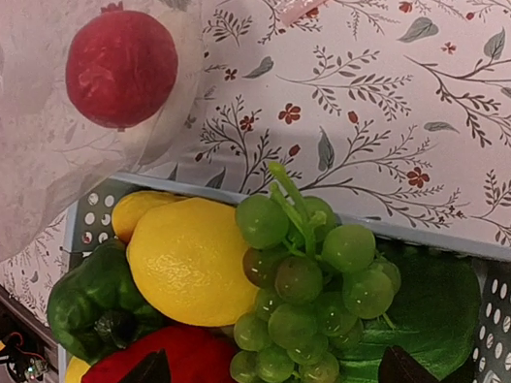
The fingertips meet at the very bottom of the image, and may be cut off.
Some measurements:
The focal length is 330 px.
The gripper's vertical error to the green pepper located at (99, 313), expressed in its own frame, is 0.035 meters down.
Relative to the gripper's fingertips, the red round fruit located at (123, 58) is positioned 0.079 meters left, 0.089 meters up and 0.109 meters forward.
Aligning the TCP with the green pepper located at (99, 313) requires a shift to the left.
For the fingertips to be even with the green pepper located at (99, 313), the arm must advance 0.052 meters.
